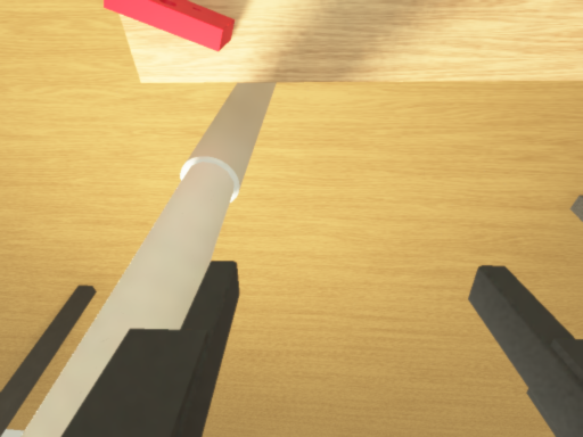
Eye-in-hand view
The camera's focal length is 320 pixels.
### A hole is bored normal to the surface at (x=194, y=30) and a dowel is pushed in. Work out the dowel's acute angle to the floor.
90 degrees

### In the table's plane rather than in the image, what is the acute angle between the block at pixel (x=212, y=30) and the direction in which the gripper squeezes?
19 degrees

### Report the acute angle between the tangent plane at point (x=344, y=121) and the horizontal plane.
0 degrees

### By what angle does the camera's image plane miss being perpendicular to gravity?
40 degrees

